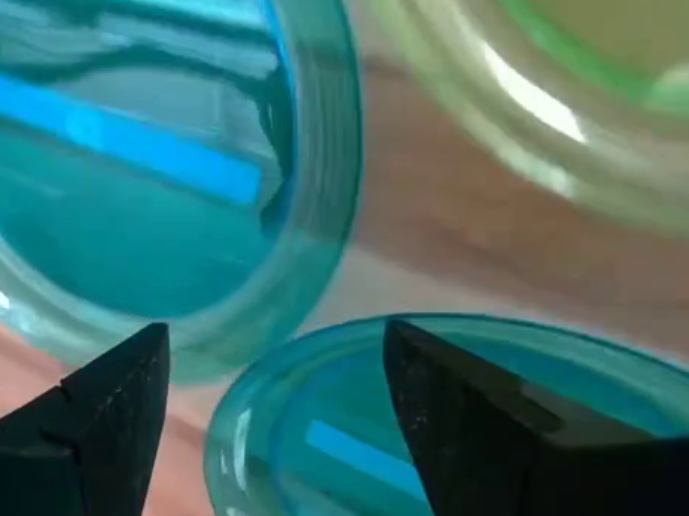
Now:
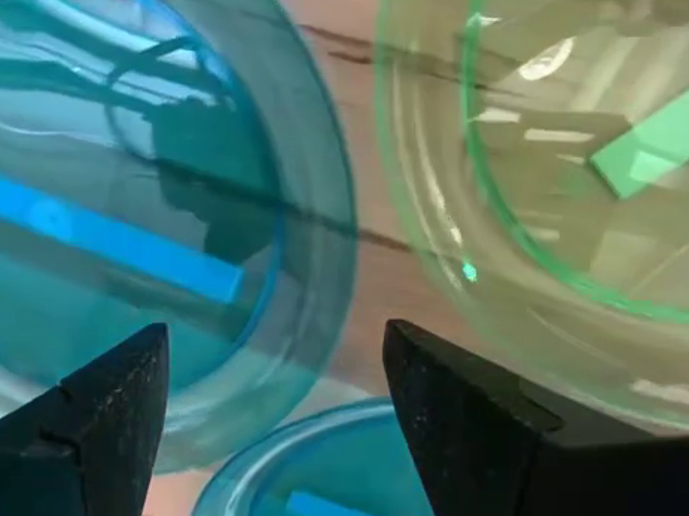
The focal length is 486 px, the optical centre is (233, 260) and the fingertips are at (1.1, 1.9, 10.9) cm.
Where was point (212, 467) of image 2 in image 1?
[231, 374]
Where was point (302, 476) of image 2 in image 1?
[324, 396]
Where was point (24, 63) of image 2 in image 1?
out of view
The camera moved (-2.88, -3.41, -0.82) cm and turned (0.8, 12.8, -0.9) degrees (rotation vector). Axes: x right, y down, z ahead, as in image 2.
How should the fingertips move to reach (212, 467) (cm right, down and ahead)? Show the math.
Match in image 1: (231, 374)
Lens distortion: small
Without the rotation = (231, 374) rotated by (-0.8, -12.8, 0.9) degrees = (118, 383)
Parallax in x = 118 - 212 = -94 px
Pixels from centre = 118 - 233 = -115 px
Depth = (focal length * move right - pixels from centre * move ahead) / parallax = (486 * (-2.88) - (-115) * (-0.82)) / (-94) = (-1399.68 - 94.3) / (-94) = -1493.98 / (-94) = 15.9 cm
Right of the camera = (x - centre x) * depth / focal length = (212 - 233) * 15.9 / 486 = -0.7 cm
Down from the camera = (y - centre y) * depth / focal length = (467 - 260) * 15.9 / 486 = 6.8 cm
Offset = (right, down, depth) - fingertips = (-0.7, 6.8, 15.9) - (1.1, 1.9, 10.9) = (-1.8, 4.9, 5.0) cm
Between the fingers? no
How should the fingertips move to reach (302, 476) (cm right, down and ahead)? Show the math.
Match in image 1: (324, 396)
Lens distortion: small
Without the rotation = (324, 396) rotated by (-0.8, -12.8, 0.9) degrees = (212, 402)
Parallax in x = 212 - 302 = -90 px
Pixels from centre = 212 - 233 = -21 px
Depth = (focal length * move right - pixels from centre * move ahead) / parallax = (486 * (-2.88) - (-21) * (-0.82)) / (-90) = (-1399.68 - 17.22) / (-90) = -1416.9 / (-90) = 15.7 cm
Right of the camera = (x - centre x) * depth / focal length = (302 - 233) * 15.7 / 486 = 2.2 cm
Down from the camera = (y - centre y) * depth / focal length = (476 - 260) * 15.7 / 486 = 7.0 cm
Offset = (right, down, depth) - fingertips = (2.2, 7.0, 15.7) - (1.1, 1.9, 10.9) = (1.1, 5.1, 4.8) cm
Between the fingers? no
